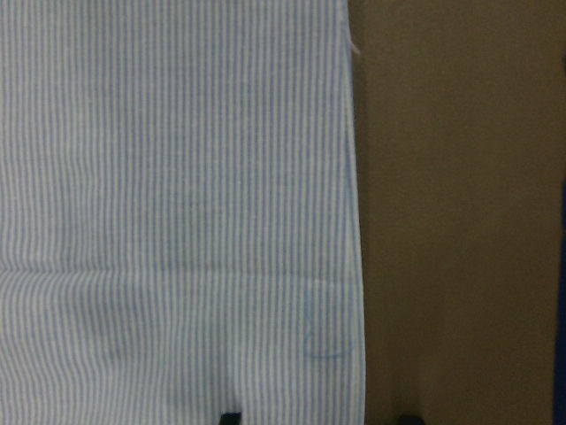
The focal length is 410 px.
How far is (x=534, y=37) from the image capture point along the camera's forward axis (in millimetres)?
134

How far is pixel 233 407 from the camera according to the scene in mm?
148

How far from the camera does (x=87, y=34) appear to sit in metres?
0.144

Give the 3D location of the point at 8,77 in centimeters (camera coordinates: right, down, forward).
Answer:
(-10.0, -4.8, 14.8)

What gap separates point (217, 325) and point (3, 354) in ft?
0.266

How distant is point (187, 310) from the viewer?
14.6 cm

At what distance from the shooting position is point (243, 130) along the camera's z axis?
0.142 metres

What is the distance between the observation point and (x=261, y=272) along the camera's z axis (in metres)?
0.145

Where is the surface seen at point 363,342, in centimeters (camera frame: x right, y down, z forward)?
(2.8, 4.6, 14.3)

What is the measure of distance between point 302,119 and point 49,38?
95 millimetres

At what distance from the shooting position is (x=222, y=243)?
14.5 cm

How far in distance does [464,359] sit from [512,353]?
1.6 cm

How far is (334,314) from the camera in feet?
0.469

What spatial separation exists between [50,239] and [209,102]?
7.7 cm

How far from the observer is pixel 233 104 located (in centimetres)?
14.2

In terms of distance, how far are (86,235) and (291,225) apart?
0.244 feet

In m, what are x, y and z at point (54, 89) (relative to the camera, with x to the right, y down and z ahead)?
(-0.082, -0.043, 0.146)

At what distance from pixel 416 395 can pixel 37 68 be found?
178mm
